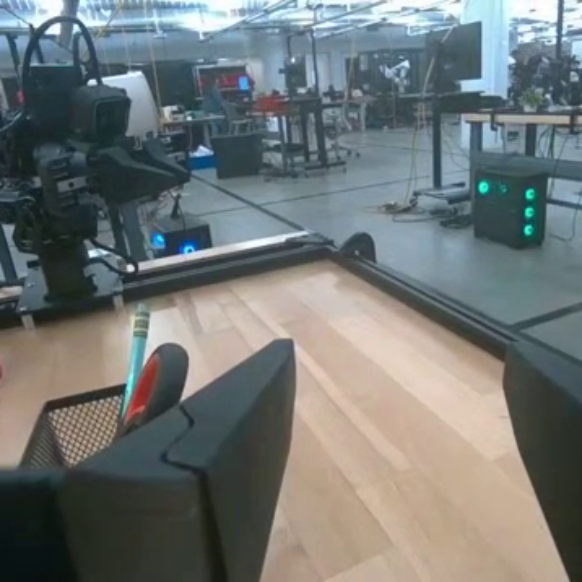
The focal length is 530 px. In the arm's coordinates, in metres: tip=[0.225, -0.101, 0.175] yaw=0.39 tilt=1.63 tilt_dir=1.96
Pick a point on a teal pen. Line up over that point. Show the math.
Teal pen: pixel (142, 324)
Where the gripper would land: below the image
Error right in the image: about -0.136 m
Error up in the image: about 0.186 m
Image right, in the arm's axes = (cos(yaw), sin(yaw)) = (cos(0.39), sin(0.39)) = (0.925, 0.380)
Image up, in the arm's axes = (-sin(yaw), cos(yaw)) = (-0.380, 0.925)
Move = error right * image right + error up * image up = -0.136 * (0.925, 0.380) + 0.186 * (-0.380, 0.925) = (-0.196, 0.120) m
New position = tip + move = (0.225, -0.101) + (-0.196, 0.120) = (0.029, 0.019) m
Distance to move = sqrt((-0.196)^2 + 0.120^2) = 0.230 m
Already lined up (within 0.02 m)? 0.230 >= 0.02, so no
